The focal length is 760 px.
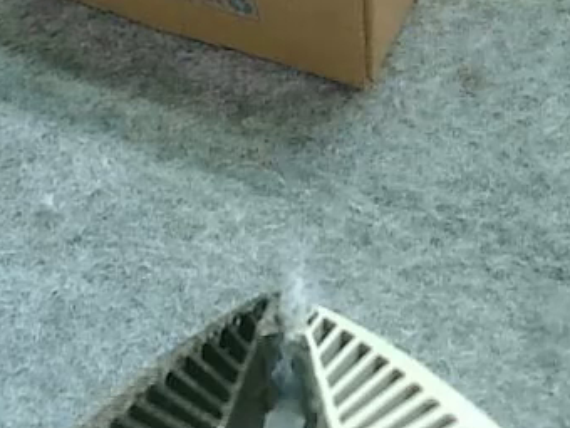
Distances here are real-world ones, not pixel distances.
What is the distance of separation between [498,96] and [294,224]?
0.241 ft

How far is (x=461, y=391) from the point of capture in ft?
0.605

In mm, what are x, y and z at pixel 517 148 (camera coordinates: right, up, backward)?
(67, 19, -215)

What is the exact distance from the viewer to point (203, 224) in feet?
0.699

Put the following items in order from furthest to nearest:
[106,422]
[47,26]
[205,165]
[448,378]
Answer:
[47,26] → [205,165] → [448,378] → [106,422]

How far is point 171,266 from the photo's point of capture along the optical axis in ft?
0.681

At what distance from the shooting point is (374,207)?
210 millimetres

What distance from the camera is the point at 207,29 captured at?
23.6 centimetres

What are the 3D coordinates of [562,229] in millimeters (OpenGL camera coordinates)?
(75, -4, -202)

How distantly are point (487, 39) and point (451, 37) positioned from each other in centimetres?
1.1

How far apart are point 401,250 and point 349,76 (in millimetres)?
57

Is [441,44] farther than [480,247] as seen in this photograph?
Yes

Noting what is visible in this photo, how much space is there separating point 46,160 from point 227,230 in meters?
0.062

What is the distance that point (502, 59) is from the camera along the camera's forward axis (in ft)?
0.756

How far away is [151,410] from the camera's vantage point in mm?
100

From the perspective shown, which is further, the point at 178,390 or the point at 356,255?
the point at 356,255

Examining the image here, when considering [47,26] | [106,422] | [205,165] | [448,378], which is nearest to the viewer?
[106,422]

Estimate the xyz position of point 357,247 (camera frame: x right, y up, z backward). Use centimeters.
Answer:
(2.0, -0.9, -20.5)

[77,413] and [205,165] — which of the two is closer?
[77,413]

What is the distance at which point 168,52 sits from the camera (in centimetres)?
24.4

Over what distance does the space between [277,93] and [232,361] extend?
0.427ft

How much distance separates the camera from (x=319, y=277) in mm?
202

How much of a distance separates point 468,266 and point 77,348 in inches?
4.11
